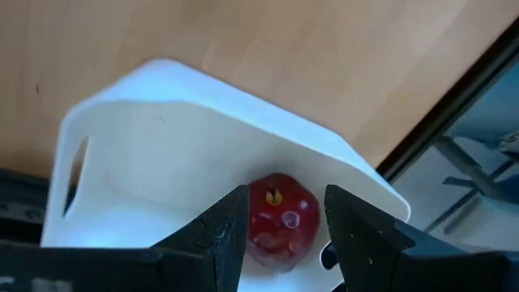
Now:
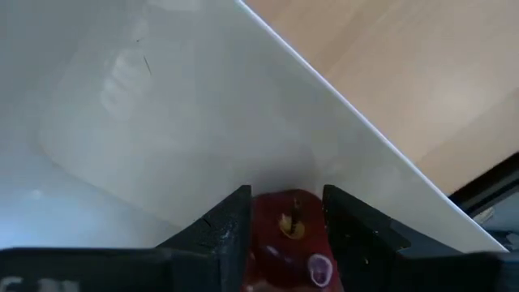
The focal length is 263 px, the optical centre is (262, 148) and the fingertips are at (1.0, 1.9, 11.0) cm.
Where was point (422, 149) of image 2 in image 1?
[360, 120]
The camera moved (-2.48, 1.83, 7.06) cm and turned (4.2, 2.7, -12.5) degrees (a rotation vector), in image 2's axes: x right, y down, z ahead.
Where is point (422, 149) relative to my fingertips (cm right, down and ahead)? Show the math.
Same point in image 1: (360, 120)
Lens distortion: small
With the camera's turn undone = (360, 120) rotated by (-4.2, -2.7, 12.5) degrees = (348, 160)
Parallax in x = 348 - 422 = -74 px
Pixels from centre = 348 - 262 = 86 px
Depth = (focal length * move right - pixels from centre * move ahead) / parallax = (263 * (-2.48) - 86 * 7.06) / (-74) = (-652.24 - 607.16) / (-74) = -1259.4 / (-74) = 17.0 cm
Right of the camera: about 10.5 cm
Down from the camera: about 0.1 cm
From the fingertips = (right, down, depth) - fingertips = (10.5, 0.1, 17.0) - (1.0, 1.9, 11.0) = (9.5, -1.8, 6.0) cm
Between the fingers? no
